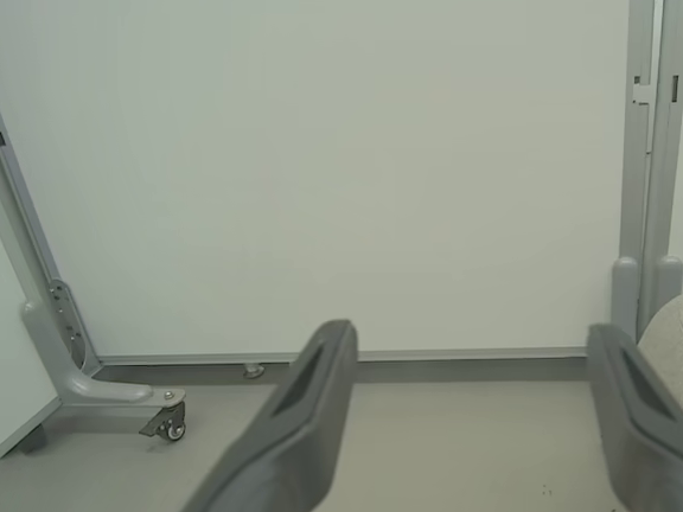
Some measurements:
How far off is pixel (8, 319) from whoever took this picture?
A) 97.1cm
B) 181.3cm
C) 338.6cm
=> A
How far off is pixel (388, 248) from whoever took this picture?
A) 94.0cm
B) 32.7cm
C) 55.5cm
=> A
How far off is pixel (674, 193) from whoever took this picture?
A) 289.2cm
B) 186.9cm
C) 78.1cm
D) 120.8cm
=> C
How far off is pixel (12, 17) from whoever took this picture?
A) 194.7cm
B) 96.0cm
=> B
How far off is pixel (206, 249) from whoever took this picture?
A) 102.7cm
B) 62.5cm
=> A
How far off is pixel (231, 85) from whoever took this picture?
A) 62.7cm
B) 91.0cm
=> B
